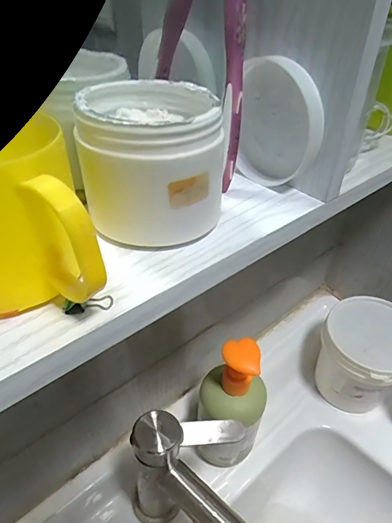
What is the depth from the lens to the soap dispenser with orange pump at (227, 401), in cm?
42.4
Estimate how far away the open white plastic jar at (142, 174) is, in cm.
22.5
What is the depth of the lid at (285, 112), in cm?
27.1
